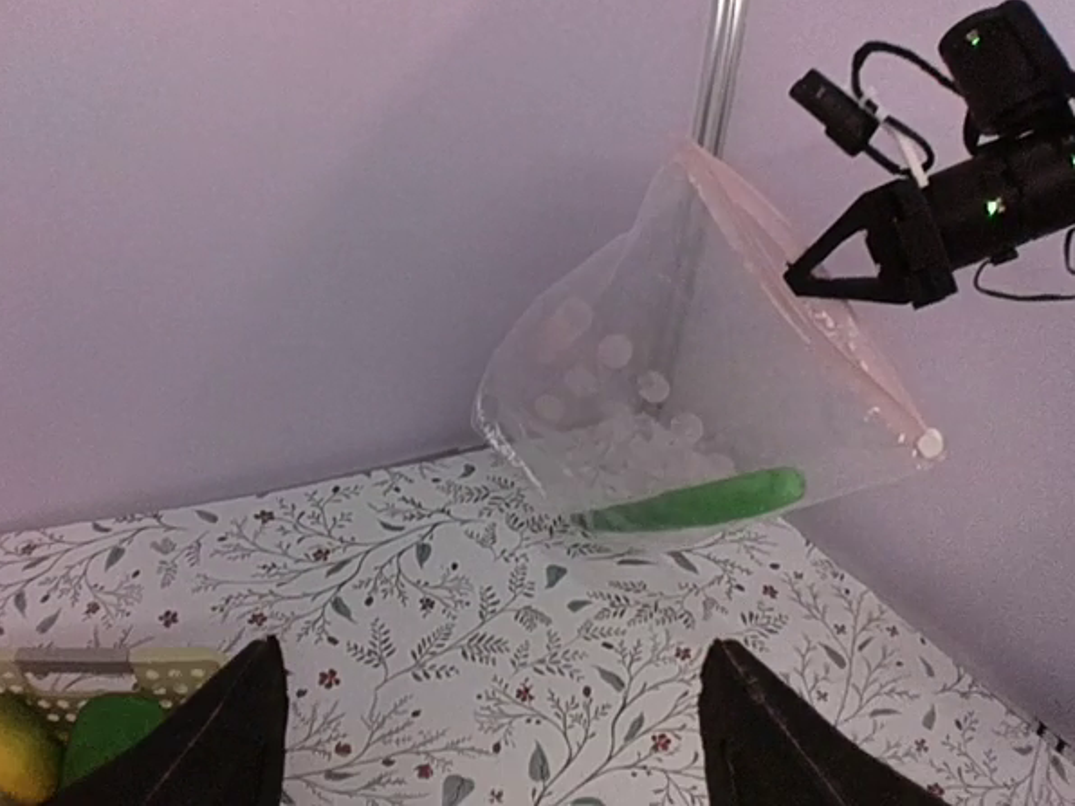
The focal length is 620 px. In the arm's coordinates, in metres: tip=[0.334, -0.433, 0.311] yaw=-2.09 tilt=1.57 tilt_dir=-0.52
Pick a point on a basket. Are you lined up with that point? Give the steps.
Basket: pixel (55, 680)
Where the gripper would land if lowered vertically: below the picture
Error right in the picture ≈ -0.244 m
Error up in the picture ≈ 0.107 m
Picture right, in the arm's axes = (cos(yaw), sin(yaw)) = (cos(-2.09), sin(-2.09)) = (-0.496, -0.868)
Picture up, in the arm's axes = (-sin(yaw), cos(yaw)) = (0.868, -0.496)
Move = error right · picture right + error up · picture up = -0.244 · (-0.496, -0.868) + 0.107 · (0.868, -0.496) = (0.214, 0.159) m
Goal = tip + move = (0.334, -0.433) + (0.214, 0.159) = (0.548, -0.274) m
Distance to move = √(0.214² + 0.159²) = 0.267 m
Lined up (within 0.02 m)? 0.267 ≥ 0.02, so no
